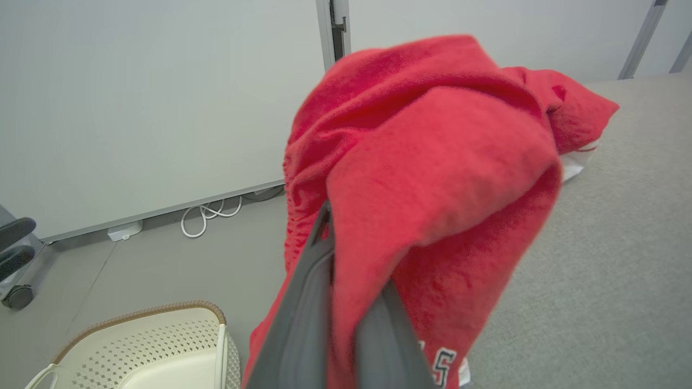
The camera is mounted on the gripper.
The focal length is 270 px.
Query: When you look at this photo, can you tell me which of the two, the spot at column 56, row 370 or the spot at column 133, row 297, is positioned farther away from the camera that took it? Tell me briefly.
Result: Probably the spot at column 133, row 297.
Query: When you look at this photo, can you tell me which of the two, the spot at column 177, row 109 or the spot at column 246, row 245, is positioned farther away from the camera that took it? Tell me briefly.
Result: Probably the spot at column 246, row 245.
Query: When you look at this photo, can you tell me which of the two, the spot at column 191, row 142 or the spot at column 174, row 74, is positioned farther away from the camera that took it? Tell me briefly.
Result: Probably the spot at column 191, row 142.
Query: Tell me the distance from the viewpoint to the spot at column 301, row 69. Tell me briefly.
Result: 679 millimeters, roughly.
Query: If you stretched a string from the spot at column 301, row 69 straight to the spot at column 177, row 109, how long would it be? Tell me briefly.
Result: Straight line: 329 millimeters.
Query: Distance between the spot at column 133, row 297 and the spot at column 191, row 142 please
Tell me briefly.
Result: About 430 millimeters, straight-line.
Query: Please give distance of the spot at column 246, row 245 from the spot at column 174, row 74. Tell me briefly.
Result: About 475 millimeters apart.
